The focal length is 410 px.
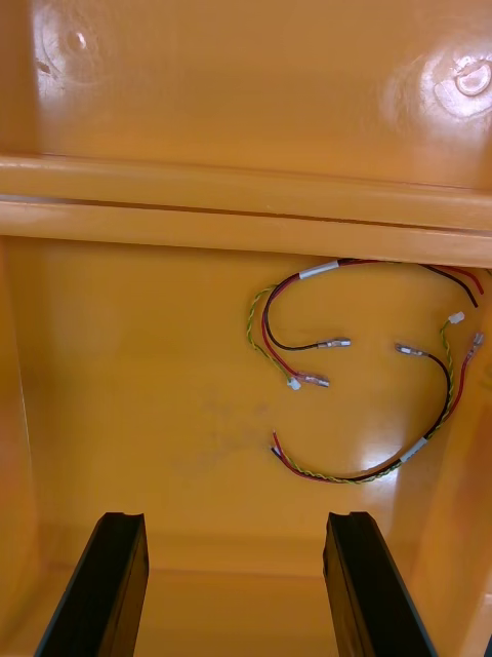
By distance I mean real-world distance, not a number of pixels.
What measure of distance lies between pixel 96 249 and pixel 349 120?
160 millimetres

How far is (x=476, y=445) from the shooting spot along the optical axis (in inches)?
10.31

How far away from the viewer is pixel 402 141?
223mm

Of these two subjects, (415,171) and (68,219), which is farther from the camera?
(415,171)

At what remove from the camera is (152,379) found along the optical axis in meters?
0.268

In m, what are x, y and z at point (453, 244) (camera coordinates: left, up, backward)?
(-0.096, 0.037, -0.178)

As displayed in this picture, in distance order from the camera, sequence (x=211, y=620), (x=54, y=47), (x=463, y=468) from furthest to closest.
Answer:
1. (x=211, y=620)
2. (x=463, y=468)
3. (x=54, y=47)

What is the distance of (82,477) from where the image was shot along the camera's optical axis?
293 mm

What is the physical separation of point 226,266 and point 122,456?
6.09 inches

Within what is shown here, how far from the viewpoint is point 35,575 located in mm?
306

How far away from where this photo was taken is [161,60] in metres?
0.208

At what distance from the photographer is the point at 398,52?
20.8 centimetres

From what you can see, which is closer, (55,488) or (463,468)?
(463,468)

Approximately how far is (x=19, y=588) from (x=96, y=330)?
0.200 m

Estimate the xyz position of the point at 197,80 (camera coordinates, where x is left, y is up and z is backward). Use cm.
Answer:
(2.1, 13.0, -21.1)

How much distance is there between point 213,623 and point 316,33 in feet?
1.254

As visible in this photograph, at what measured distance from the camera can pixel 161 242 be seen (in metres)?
0.176

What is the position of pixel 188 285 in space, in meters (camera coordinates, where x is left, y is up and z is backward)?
(0.030, 0.026, -0.248)

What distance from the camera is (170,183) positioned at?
16.8cm

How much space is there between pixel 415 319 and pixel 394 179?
8.7cm

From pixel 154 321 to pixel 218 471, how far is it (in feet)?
0.395

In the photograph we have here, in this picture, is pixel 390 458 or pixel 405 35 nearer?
pixel 405 35

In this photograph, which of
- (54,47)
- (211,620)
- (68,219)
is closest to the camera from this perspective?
(68,219)
